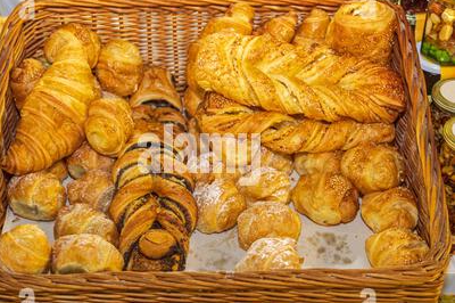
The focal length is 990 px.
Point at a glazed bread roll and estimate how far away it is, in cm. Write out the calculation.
Pixel: (363, 30)
Edges: (329, 26), (394, 33)
Apparent size = √((394 - 329)² + (33 - 26)²) = 65 px
Actual size ≈ 8.7 cm
Depth = focal length · actual size / apparent size = 990 · 8.7 / 65 = 132.5 cm
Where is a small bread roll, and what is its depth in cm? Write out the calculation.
Pixel: (84, 254)
Edges: (52, 254), (122, 256)
Apparent size = √((122 - 52)² + (256 - 254)²) = 70 px
Actual size ≈ 8.3 cm
Depth = focal length · actual size / apparent size = 990 · 8.3 / 70 = 117.4 cm
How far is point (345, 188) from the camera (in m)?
1.279
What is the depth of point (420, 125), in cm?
123.3
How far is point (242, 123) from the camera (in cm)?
131.2
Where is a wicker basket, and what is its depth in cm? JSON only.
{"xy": [196, 288], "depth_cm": 114.2}
